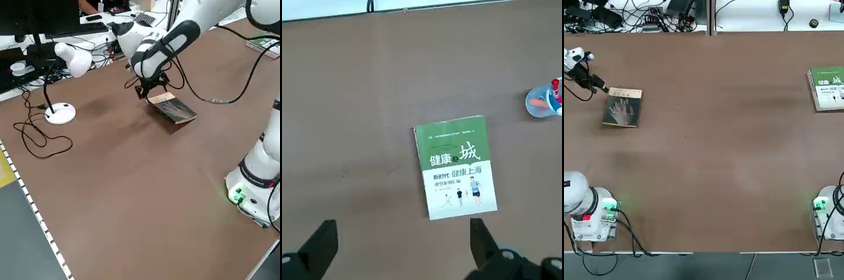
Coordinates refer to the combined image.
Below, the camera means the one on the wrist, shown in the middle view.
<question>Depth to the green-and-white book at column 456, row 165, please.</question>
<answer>56.4 centimeters</answer>
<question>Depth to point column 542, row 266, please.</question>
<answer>9.6 centimeters</answer>
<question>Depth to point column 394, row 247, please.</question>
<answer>59.8 centimeters</answer>
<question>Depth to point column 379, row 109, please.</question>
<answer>59.5 centimeters</answer>
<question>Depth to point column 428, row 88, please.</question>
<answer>60.2 centimeters</answer>
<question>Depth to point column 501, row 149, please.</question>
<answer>61.3 centimeters</answer>
